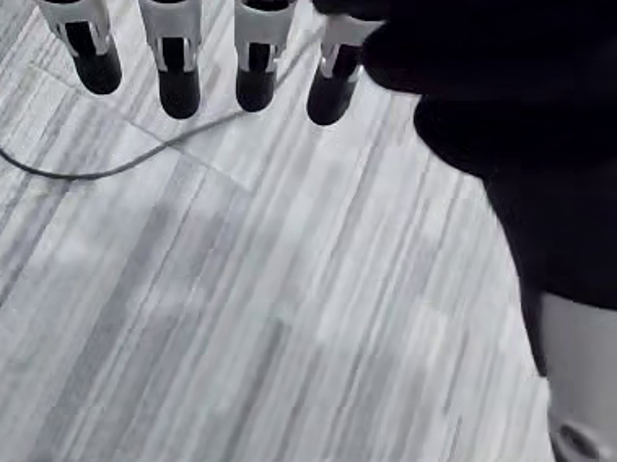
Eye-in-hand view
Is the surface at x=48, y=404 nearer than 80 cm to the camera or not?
Yes.
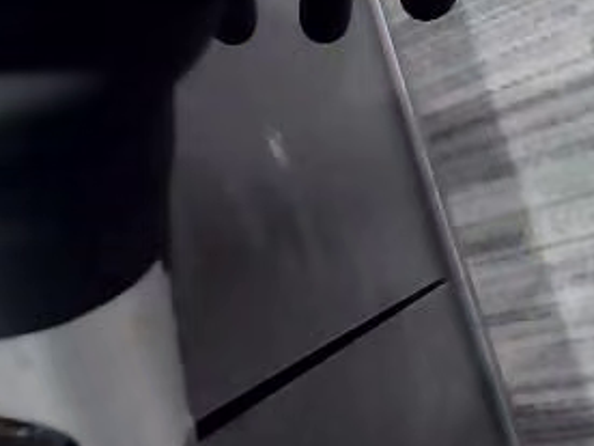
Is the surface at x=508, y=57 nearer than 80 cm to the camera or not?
Yes.
